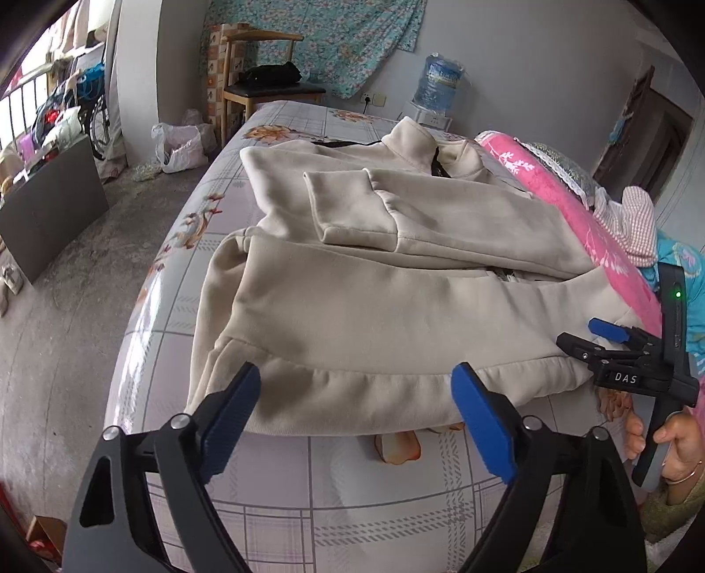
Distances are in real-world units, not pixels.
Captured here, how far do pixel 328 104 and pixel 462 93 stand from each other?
982mm

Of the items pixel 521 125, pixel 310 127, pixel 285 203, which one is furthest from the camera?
pixel 521 125

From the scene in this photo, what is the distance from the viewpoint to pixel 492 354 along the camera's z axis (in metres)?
0.176

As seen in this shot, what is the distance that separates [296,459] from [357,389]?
0.053m

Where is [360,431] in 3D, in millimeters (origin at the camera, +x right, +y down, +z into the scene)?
(4, 70, 128)

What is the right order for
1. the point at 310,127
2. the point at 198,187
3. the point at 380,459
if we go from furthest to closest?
the point at 310,127 > the point at 198,187 > the point at 380,459

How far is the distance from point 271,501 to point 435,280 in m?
0.191

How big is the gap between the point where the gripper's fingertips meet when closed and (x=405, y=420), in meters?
0.043

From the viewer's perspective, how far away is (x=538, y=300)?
227 millimetres

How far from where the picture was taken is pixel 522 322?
0.654ft

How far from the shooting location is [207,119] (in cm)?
126.8

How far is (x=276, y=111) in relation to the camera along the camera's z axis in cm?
46.1

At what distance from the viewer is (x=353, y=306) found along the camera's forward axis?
183 millimetres

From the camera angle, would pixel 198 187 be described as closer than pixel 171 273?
No

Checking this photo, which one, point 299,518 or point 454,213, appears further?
point 454,213

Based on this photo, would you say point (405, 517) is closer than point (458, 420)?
Yes

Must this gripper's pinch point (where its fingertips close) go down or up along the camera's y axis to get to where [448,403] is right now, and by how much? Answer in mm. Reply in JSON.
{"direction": "down", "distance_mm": 28}

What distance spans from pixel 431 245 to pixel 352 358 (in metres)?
0.124

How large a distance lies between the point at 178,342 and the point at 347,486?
137 millimetres

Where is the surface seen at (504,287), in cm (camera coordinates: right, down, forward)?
(13.8, -0.8, 21.8)

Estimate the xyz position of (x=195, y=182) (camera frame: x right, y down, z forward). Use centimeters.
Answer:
(-73.9, -53.8, 104.2)

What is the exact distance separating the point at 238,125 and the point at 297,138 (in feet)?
4.766

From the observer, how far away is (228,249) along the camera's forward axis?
0.180 meters

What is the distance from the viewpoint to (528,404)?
17.3 cm

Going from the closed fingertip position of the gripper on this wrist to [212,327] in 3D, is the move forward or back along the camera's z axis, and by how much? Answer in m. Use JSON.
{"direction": "forward", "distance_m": 0.022}

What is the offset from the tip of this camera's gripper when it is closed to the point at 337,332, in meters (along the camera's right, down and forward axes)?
(-0.009, -0.012, 0.038)

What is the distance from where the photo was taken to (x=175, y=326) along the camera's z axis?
155 millimetres
